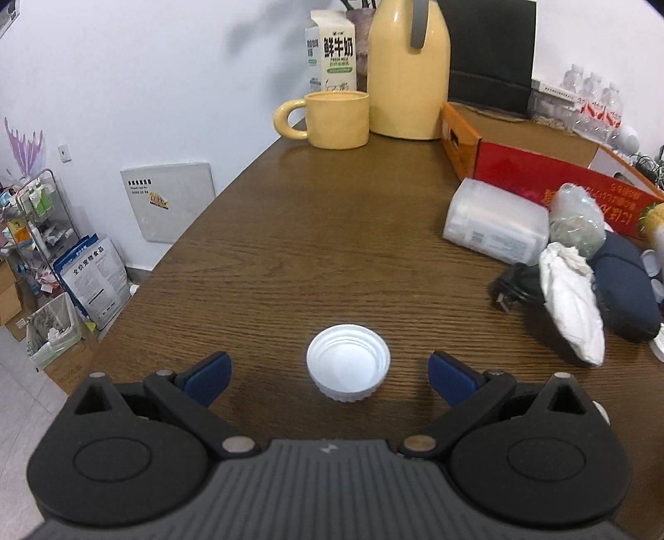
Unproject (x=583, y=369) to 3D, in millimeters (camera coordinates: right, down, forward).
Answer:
(165, 60, 145)

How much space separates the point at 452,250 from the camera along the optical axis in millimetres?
238

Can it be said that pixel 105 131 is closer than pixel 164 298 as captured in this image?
No

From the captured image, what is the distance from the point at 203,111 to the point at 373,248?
2.524 feet

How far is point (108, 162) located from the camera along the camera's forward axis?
89.5 centimetres

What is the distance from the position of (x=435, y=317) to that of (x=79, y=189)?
151.7 cm

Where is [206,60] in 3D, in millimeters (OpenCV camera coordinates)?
(-332, -578, 627)

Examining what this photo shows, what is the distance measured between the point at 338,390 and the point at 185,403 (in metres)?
0.08

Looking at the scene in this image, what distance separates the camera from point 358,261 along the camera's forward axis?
0.757 feet

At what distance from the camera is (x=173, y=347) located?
0.574 ft

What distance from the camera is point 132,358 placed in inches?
6.57

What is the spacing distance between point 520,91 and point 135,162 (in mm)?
1148

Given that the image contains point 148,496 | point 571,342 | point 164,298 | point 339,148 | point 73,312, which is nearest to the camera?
point 148,496

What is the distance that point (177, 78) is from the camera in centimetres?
66.8

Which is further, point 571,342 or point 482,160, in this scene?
point 482,160

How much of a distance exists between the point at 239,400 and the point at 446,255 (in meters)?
0.18

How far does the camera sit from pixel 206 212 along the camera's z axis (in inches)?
11.74

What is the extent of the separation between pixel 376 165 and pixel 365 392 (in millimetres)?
305

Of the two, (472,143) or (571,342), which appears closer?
(571,342)

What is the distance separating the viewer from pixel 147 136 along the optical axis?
2.651 feet

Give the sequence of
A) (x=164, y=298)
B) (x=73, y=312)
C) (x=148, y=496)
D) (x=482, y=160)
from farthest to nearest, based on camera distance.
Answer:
(x=73, y=312) > (x=482, y=160) > (x=164, y=298) > (x=148, y=496)

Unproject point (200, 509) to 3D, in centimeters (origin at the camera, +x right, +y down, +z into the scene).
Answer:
(-2.2, 3.9, 3.8)

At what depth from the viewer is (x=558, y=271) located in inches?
6.64
